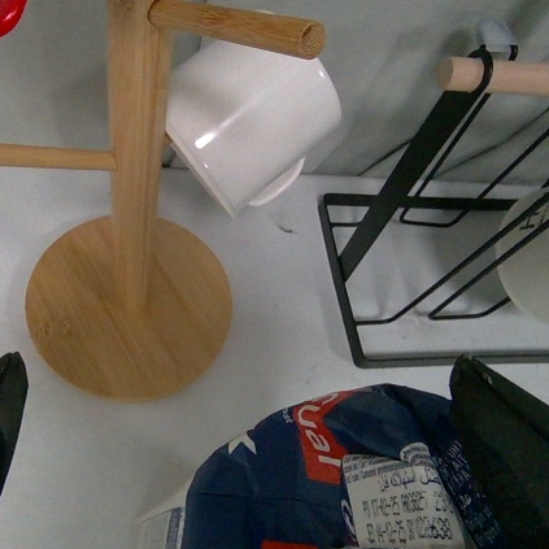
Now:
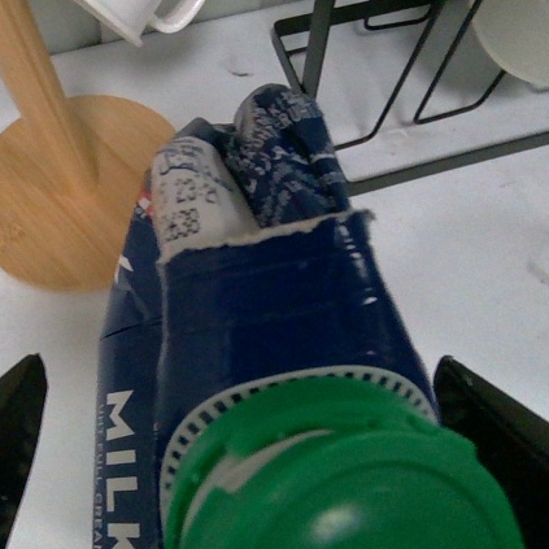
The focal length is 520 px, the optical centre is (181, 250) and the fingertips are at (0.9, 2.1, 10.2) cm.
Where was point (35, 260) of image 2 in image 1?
[77, 360]
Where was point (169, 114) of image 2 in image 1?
[220, 253]
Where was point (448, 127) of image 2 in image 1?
[455, 327]
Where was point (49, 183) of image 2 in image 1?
[104, 291]
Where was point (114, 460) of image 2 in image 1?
out of view
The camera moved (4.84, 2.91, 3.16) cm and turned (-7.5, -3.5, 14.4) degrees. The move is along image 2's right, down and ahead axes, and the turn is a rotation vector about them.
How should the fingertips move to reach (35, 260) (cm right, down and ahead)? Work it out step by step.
Same point in image 1: (77, 360)
Lens distortion: small
Without the rotation = (77, 360) rotated by (7.5, 3.5, -14.4) degrees = (132, 308)
Shift in x = 132 - 35 = 97 px
Pixels from centre = 132 - 181 = -49 px
Depth = (focal length * move right - pixels from centre * move ahead) / shift = (520 * 4.84 - (-49) * 3.16) / 97 = (2516.8 - (-154.84)) / 97 = 2671.64 / 97 = 27.5 cm
Right of the camera = (x - centre x) * depth / focal length = (35 - 181) * 27.5 / 520 = -7.7 cm
Down from the camera = (y - centre y) * depth / focal length = (260 - 250) * 27.5 / 520 = 0.5 cm
Offset = (right, down, depth) - fingertips = (-7.7, 0.5, 27.5) - (0.9, 2.1, 10.2) = (-8.6, -1.6, 17.3) cm
Between the fingers? no
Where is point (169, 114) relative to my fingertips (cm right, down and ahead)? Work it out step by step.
Same point in image 1: (220, 253)
Lens distortion: small
Without the rotation = (220, 253) rotated by (7.5, 3.5, -14.4) degrees = (243, 171)
Shift in x = 243 - 169 = 74 px
Pixels from centre = 243 - 181 = 62 px
Depth = (focal length * move right - pixels from centre * move ahead) / shift = (520 * 4.84 - 62 * 3.16) / 74 = (2516.8 - 195.92) / 74 = 2320.88 / 74 = 31.4 cm
Right of the camera = (x - centre x) * depth / focal length = (169 - 181) * 31.4 / 520 = -0.7 cm
Down from the camera = (y - centre y) * depth / focal length = (114 - 250) * 31.4 / 520 = -8.2 cm
Offset = (right, down, depth) - fingertips = (-0.7, -8.2, 31.4) - (0.9, 2.1, 10.2) = (-1.6, -10.3, 21.2) cm
Between the fingers? no
